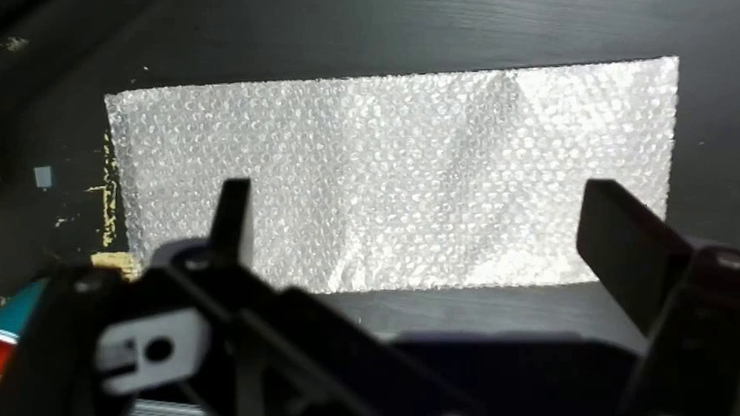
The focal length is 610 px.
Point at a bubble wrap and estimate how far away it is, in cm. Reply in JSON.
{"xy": [302, 162], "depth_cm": 56.7}
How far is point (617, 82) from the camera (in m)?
0.552
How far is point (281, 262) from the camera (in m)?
0.595
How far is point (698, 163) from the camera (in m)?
0.575
